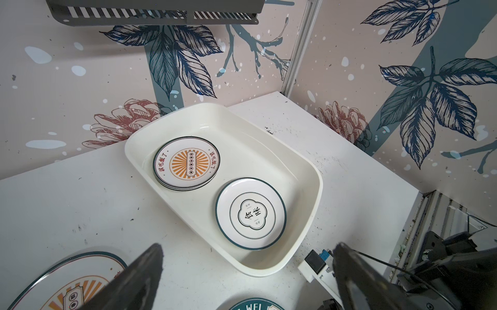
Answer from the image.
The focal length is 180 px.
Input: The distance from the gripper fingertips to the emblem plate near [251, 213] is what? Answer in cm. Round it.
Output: 37 centimetres.
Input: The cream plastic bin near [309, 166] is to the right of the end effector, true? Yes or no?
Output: Yes.
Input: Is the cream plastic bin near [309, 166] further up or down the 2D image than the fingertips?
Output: Up.
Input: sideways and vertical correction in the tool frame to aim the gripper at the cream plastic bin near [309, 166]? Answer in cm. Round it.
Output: Right: 18 centimetres and down: 16 centimetres.
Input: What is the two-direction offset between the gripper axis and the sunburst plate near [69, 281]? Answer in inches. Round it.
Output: Left: 12 inches and down: 10 inches.
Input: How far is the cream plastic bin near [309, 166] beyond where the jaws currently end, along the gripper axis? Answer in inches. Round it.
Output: 14 inches.
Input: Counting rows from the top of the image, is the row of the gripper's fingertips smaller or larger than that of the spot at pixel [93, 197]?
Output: Larger.
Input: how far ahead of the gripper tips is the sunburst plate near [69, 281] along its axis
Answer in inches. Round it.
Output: 5 inches.
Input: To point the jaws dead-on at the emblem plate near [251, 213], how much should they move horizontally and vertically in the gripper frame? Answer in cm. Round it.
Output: Right: 2 centimetres and down: 25 centimetres.
